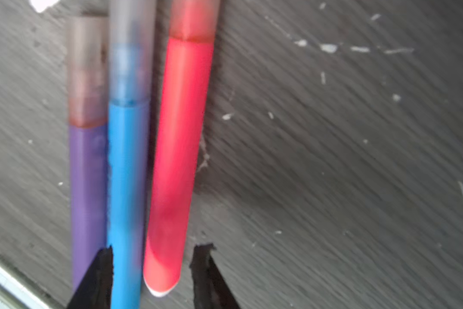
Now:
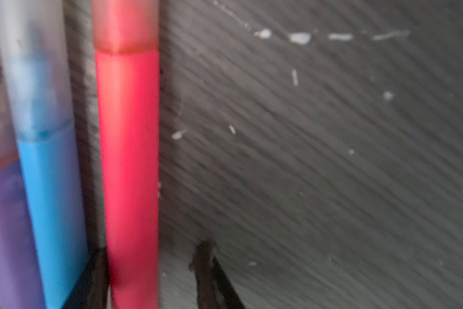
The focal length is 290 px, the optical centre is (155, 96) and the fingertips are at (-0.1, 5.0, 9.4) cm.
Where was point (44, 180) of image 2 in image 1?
[125, 138]
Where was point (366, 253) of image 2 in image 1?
[375, 230]
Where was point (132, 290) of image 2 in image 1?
[166, 236]
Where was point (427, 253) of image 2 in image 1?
[428, 235]
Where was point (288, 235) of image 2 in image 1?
[310, 209]
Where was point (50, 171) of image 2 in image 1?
[130, 132]
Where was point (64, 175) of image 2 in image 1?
[140, 137]
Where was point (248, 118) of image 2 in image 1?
[284, 107]
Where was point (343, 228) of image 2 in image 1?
[356, 206]
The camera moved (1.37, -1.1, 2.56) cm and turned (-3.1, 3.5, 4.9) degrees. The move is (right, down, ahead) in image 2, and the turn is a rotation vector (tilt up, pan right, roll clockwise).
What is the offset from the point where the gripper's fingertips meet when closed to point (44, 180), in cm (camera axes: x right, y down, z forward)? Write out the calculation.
Match in image 1: (125, 138)
Lens distortion: small
Corrected for the turn = (125, 138) rotated by (3.1, -3.5, -4.9) degrees = (110, 126)
Disparity in x = 110 − 44 = 66 px
Pixels from centre = 110 − 155 = -45 px
Depth = (focal length × move right − pixels from centre × move ahead) ÷ disparity = (290 × 1.37 − (-45) × 2.56) ÷ 66 = (397.3 − (-115.2)) ÷ 66 = 512.5 ÷ 66 = 7.8 cm
Right of the camera ≈ -3.0 cm
Down from the camera ≈ 2.1 cm
From the fingertips = (right, down, depth) − fingertips = (-3.0, 2.1, 7.8) − (-0.1, 5.0, 9.4) = (-2.9, -2.9, -1.6) cm
Between the fingers? no
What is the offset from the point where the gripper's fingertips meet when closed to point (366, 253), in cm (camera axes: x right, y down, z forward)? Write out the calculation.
Match in image 1: (375, 230)
Lens distortion: small
Corrected for the turn = (375, 230) rotated by (3.1, -3.5, -4.9) degrees = (353, 189)
Disparity in y = 189 − 253 = -64 px
Pixels from centre = 189 − 96 = 93 px
Depth = (focal length × move down − pixels from centre × move ahead) ÷ disparity = (290 × (-1.1) − 93 × 2.56) ÷ (-64) = (-319 − 238.08) ÷ (-64) = -557.08 ÷ (-64) = 8.7 cm
Right of the camera ≈ 6.4 cm
Down from the camera ≈ 4.4 cm
From the fingertips = (right, down, depth) − fingertips = (6.4, 4.4, 8.7) − (-0.1, 5.0, 9.4) = (6.5, -0.6, -0.7) cm
Between the fingers? no
